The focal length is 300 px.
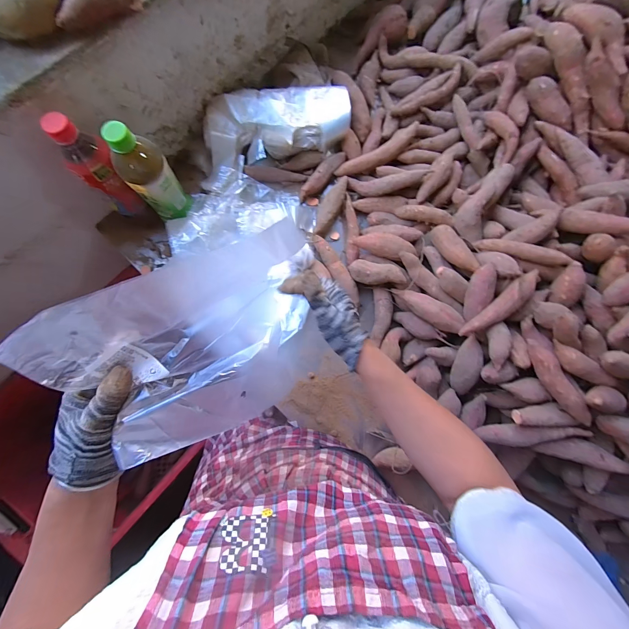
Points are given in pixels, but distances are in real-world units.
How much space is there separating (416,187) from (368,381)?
414 millimetres

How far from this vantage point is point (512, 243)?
470 millimetres

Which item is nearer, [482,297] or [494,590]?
[494,590]

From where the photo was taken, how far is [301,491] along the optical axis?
11.05 inches

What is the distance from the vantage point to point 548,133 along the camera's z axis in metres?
0.55

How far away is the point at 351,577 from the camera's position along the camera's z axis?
0.20 metres

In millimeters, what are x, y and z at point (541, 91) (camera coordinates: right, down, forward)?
(409, -401, 536)

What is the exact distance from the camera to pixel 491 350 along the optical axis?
464 mm

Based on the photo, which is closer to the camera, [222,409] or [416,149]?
[222,409]

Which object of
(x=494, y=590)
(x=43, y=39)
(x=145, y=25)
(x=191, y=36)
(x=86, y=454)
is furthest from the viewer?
(x=191, y=36)

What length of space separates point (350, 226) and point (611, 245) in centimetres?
39.9

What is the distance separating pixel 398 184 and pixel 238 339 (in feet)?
1.41

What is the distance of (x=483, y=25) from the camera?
62.3cm

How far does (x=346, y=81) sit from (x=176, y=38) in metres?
0.33

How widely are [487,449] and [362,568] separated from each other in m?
0.21

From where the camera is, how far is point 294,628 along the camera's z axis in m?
0.17

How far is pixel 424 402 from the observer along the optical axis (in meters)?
0.35

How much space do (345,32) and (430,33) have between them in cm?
19.0

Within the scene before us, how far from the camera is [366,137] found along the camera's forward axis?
611mm

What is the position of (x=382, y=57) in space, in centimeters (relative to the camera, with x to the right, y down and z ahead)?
(14.7, -55.7, 64.7)

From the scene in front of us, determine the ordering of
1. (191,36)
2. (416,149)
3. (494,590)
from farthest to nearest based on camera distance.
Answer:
(416,149) → (191,36) → (494,590)

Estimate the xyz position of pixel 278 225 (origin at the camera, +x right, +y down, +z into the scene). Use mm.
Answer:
(-39, -95, 321)

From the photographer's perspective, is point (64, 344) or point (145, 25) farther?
point (145, 25)
